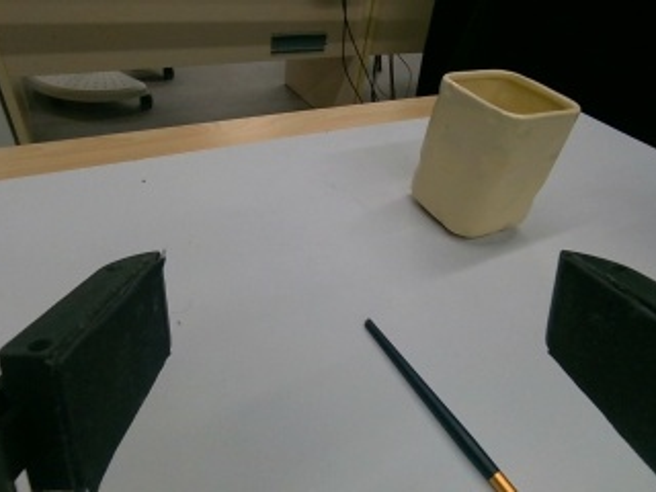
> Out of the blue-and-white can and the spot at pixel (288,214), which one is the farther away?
No blue-and-white can in this image.
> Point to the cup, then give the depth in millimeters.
(493,152), 310 millimetres
